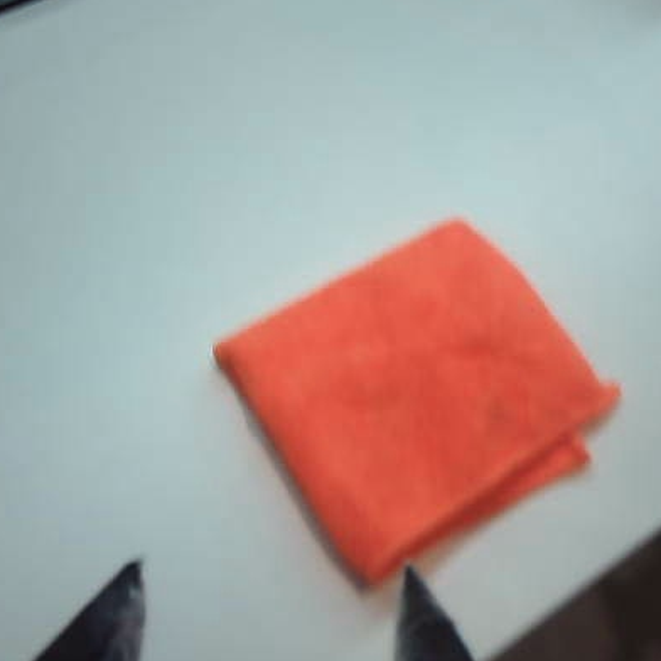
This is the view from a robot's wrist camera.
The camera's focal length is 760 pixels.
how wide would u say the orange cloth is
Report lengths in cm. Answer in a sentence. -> It's about 16 centimetres across.
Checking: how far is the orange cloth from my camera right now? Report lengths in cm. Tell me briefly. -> 37 centimetres, roughly.
